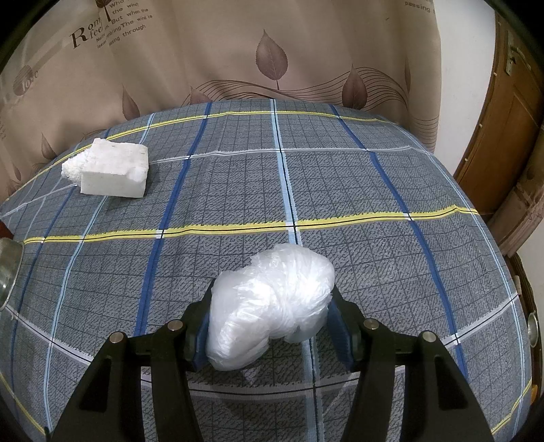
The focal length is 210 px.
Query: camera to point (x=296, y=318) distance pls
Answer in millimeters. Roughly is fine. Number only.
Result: 87
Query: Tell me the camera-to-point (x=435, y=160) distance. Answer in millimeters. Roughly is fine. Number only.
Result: 208
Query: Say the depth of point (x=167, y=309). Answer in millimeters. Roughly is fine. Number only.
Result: 113
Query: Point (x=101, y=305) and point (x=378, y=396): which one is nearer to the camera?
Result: point (x=378, y=396)
